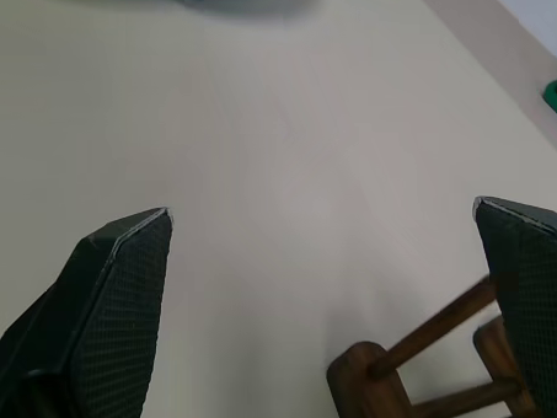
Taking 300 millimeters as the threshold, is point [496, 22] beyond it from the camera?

yes

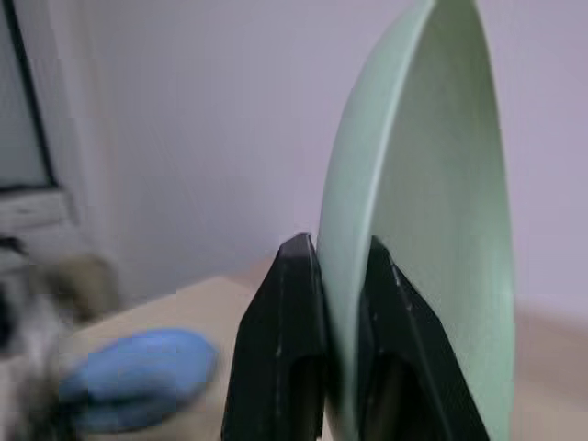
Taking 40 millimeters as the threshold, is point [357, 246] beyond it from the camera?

yes

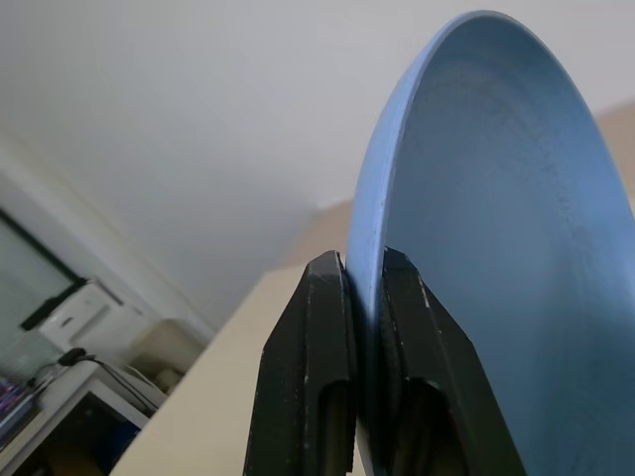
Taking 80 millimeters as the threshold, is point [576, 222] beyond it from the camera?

yes

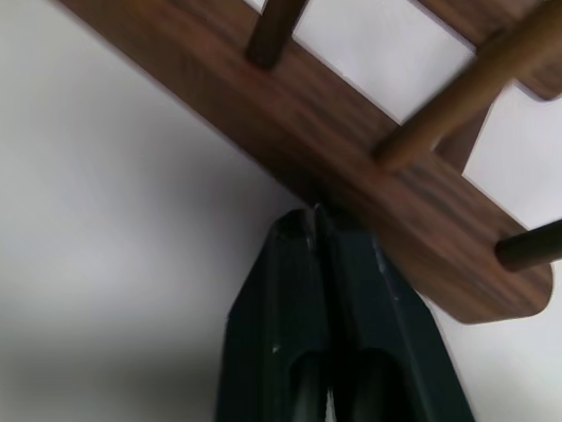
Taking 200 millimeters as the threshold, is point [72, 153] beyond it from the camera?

no

